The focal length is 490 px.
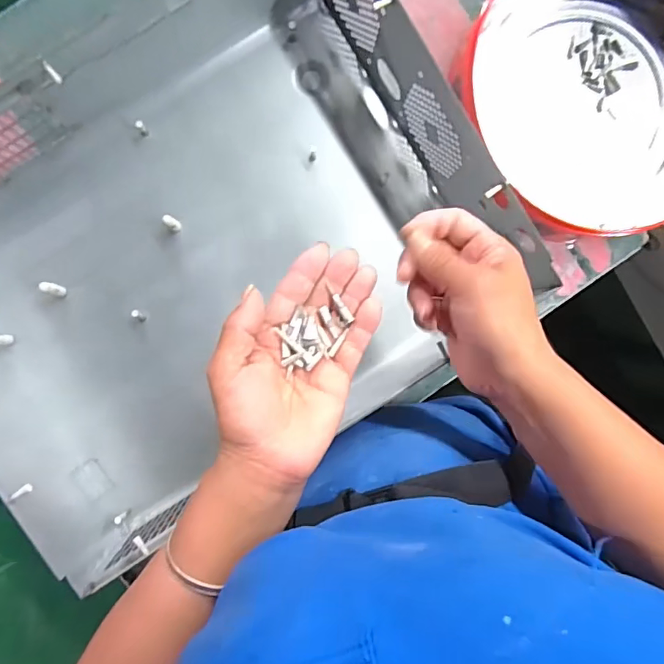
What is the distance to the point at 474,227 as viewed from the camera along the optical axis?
30.1 cm

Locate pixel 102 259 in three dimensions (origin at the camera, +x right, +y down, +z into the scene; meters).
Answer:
(-0.211, -0.066, 0.449)

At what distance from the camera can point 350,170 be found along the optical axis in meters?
0.454

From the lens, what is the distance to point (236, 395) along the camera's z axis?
0.871ft

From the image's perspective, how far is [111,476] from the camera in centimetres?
44.8

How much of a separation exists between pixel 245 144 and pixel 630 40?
1.198ft

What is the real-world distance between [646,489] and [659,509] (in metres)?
0.012

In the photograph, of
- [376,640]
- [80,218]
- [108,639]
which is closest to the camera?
[376,640]

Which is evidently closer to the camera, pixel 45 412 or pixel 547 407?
pixel 547 407

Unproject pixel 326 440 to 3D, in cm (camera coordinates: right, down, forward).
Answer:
(-0.4, 6.2, 28.1)

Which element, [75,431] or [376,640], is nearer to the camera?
[376,640]

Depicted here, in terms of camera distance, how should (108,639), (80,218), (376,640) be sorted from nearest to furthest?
1. (376,640)
2. (108,639)
3. (80,218)

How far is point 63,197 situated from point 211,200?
130mm

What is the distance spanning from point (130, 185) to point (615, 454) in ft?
1.397

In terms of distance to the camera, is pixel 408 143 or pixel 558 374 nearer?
pixel 558 374

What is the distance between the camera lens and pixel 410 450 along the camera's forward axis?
0.345 meters

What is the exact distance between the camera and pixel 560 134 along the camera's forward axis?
1.560 ft

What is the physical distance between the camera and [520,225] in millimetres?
363

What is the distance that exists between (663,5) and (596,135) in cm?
12.9

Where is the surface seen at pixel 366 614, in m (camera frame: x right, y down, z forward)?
(0.013, 0.106, 0.182)

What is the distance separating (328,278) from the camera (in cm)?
30.1

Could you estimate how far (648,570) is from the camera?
10.66 inches

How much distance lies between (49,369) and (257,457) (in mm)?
285
